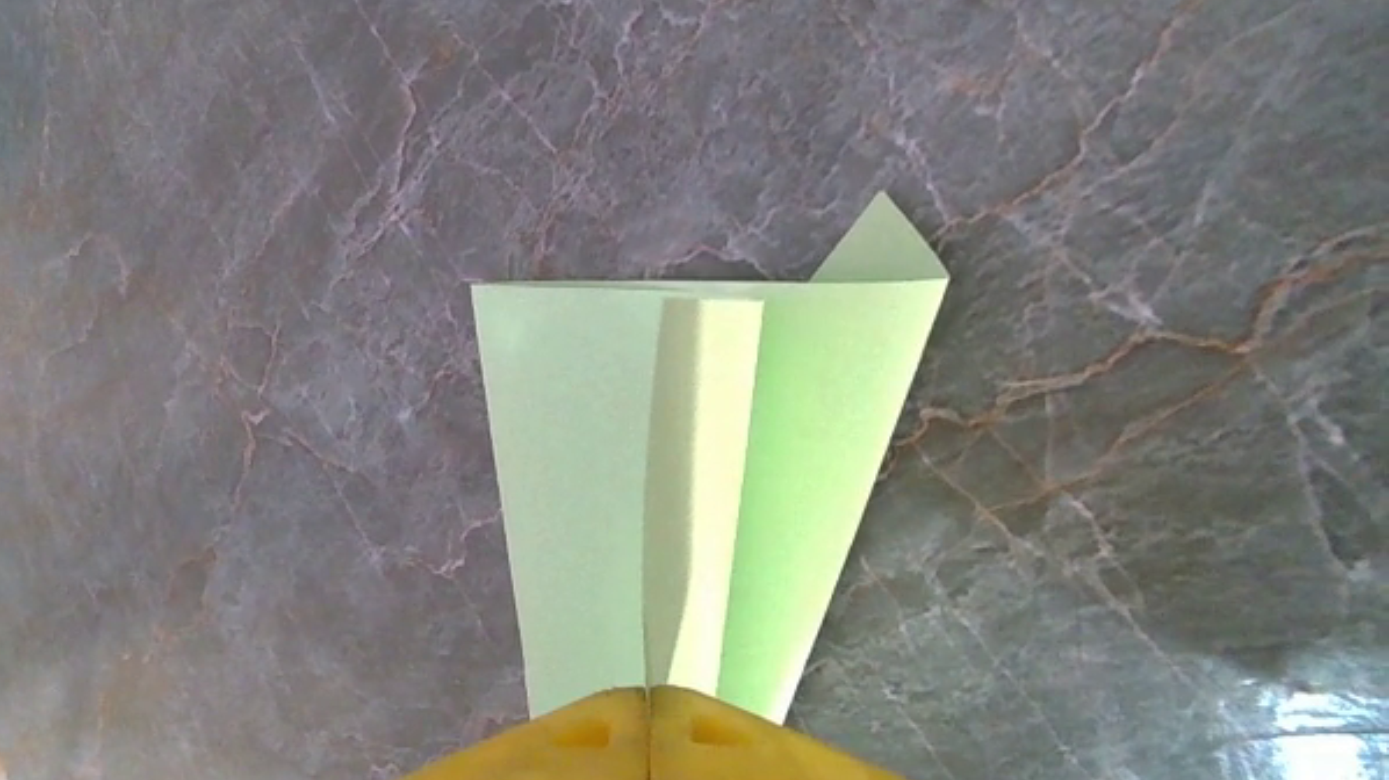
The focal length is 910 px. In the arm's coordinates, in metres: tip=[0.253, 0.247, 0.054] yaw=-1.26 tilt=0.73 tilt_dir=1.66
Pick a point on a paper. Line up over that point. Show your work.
Paper: pixel (688, 432)
Spot straight below the gripper: (847, 591)
Offset right in the picture ~ -0.020 m
Offset up in the picture ~ 0.020 m
Picture right, in the arm's axes = (cos(yaw), sin(yaw)) = (cos(-1.26), sin(-1.26)) = (0.306, -0.952)
Picture up, in the arm's axes = (-sin(yaw), cos(yaw)) = (0.952, 0.306)
Move = offset right * picture right + offset up * picture up = -0.020 * (0.306, -0.952) + 0.020 * (0.952, 0.306) = (0.013, 0.025) m
Goal = tip + move = (0.253, 0.247) + (0.013, 0.025) = (0.266, 0.272) m
Length of the move = sqrt(0.013**2 + 0.025**2) = 0.028 m
Lined up to begin with (within 0.02 m)? 0.028 >= 0.02, so no
